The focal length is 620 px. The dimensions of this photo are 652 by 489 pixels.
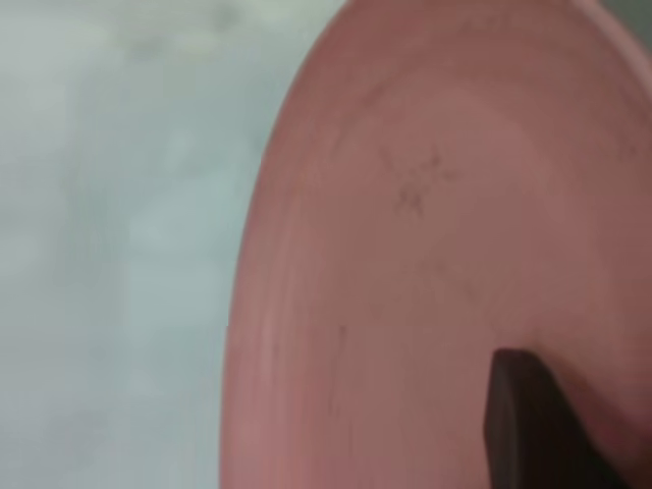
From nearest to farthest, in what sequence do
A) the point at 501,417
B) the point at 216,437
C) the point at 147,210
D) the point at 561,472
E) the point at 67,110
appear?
the point at 561,472 → the point at 501,417 → the point at 216,437 → the point at 147,210 → the point at 67,110

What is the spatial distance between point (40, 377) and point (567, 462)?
319mm

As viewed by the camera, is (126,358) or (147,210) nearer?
(126,358)

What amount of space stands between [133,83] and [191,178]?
9.3 centimetres

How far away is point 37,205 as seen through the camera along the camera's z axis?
0.395 meters

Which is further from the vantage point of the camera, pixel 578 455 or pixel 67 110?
pixel 67 110

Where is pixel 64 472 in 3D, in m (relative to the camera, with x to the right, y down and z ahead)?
(-0.130, 0.113, 0.318)

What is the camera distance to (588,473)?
0.086m

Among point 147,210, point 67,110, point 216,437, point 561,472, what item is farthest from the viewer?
point 67,110

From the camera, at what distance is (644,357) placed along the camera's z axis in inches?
4.23

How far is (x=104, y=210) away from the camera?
38.5cm

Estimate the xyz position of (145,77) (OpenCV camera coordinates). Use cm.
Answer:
(-11.9, -11.7, 42.4)

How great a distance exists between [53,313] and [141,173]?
9.9 cm

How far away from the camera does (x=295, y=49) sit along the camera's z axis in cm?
41.0

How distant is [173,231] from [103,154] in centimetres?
8.1

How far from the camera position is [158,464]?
0.313 m

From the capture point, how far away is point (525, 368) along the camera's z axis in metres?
0.118

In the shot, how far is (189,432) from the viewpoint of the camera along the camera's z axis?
0.318m

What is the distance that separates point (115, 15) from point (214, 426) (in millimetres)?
308

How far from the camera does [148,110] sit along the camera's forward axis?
0.413 meters

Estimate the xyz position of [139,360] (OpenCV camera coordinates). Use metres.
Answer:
(-0.099, 0.060, 0.338)

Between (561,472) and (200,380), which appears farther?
(200,380)

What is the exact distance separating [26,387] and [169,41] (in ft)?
0.804
